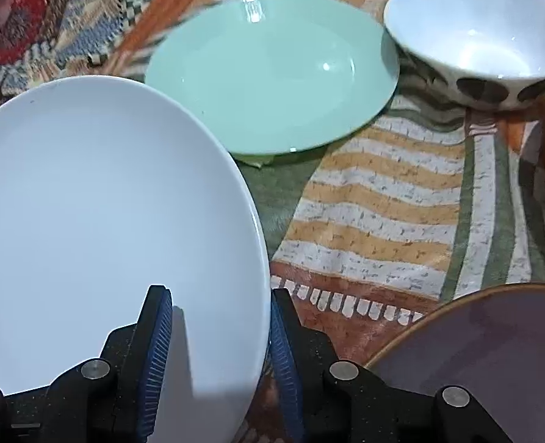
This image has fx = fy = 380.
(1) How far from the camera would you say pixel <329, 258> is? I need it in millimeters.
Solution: Its depth is about 176 mm.
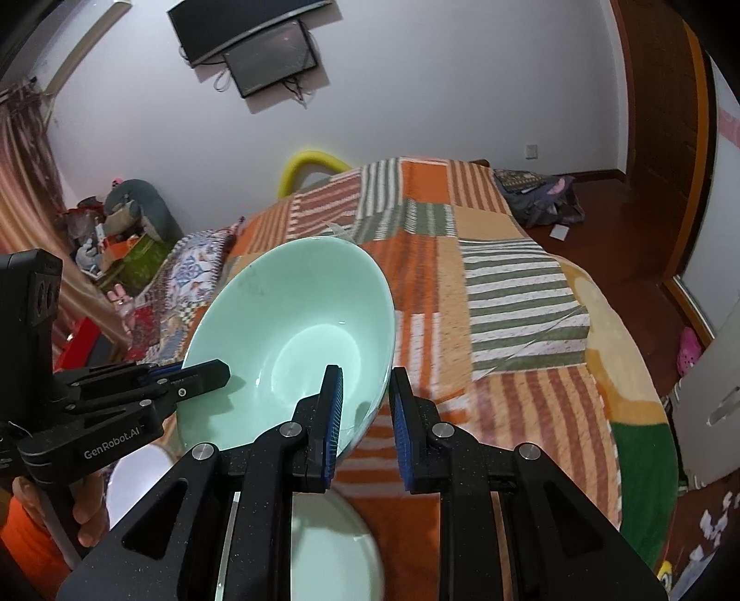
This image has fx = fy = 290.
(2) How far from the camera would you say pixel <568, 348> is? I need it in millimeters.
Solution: Its depth is about 211 mm.
